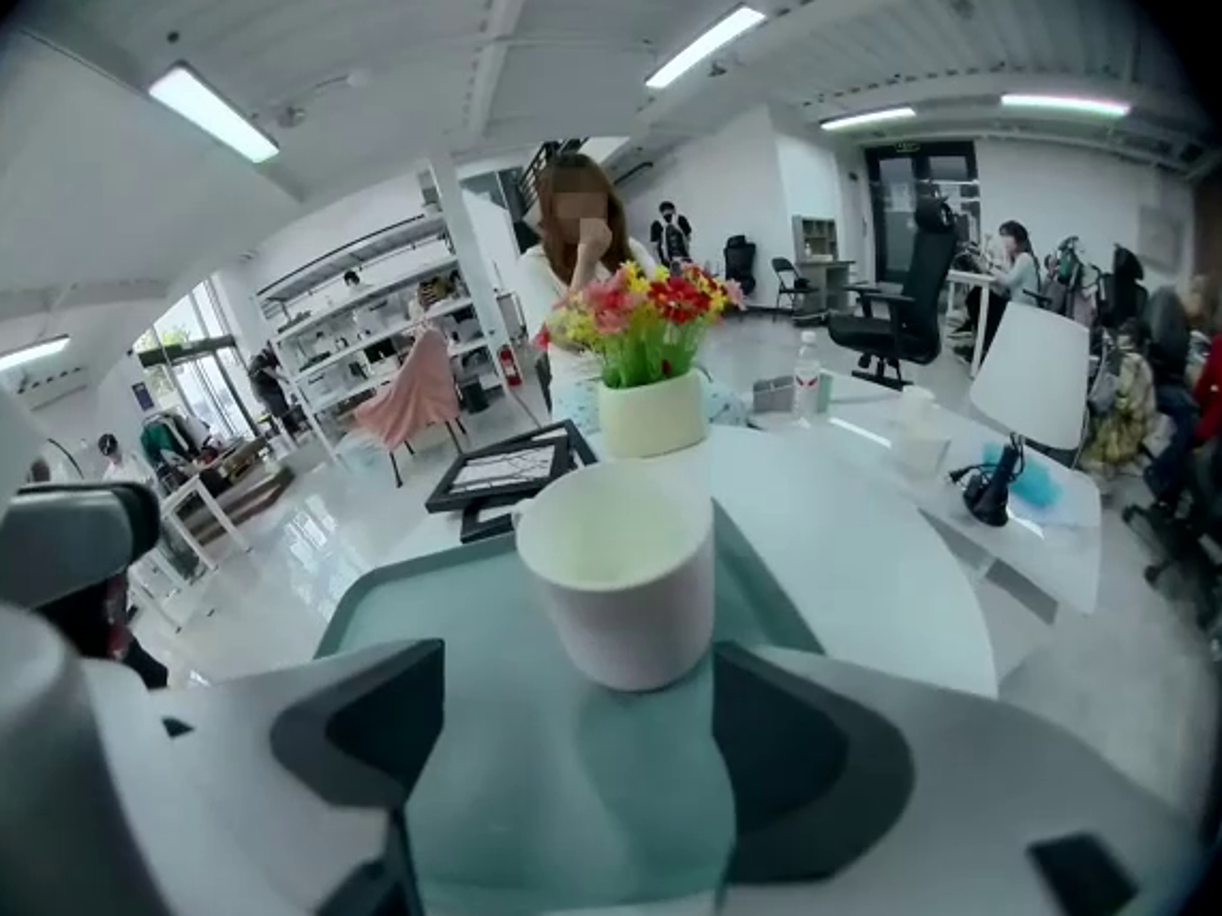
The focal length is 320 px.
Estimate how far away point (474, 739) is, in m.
0.144
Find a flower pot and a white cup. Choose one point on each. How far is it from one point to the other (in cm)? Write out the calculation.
Flower pot: pixel (643, 420), depth ≈ 32.4 cm
White cup: pixel (615, 630), depth ≈ 11.7 cm
Offset across the image ≈ 13.5 cm
Depth offset = 32.4 - 11.7 = 20.7 cm
Straight-line distance = sqrt(offset across the image^2 + depth offset^2) = sqrt(13.5^2 + 20.7^2) = 24.7 cm
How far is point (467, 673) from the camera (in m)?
0.181
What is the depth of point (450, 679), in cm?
17.9
